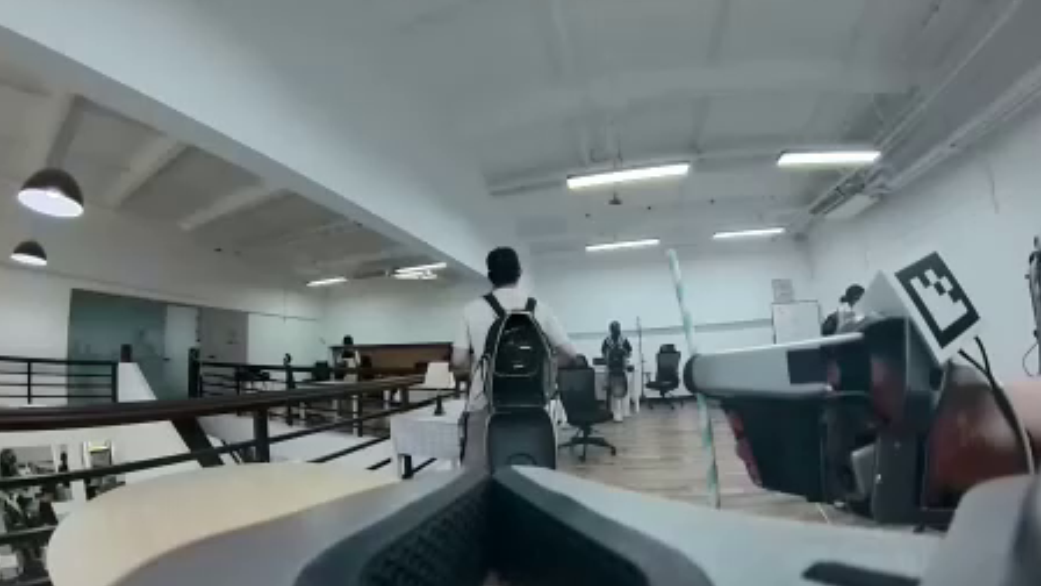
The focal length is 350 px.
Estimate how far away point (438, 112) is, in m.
3.286
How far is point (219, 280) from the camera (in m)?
5.723
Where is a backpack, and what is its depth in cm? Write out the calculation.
Pixel: (517, 349)
Opposite edges: (518, 310), (518, 408)
Apparent size = 408 - 310 = 98 px
Real size ≈ 43.2 cm
Depth = focal length · real size / apparent size = 350 · 43.2 / 98 = 154.3 cm
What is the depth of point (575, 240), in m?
6.317
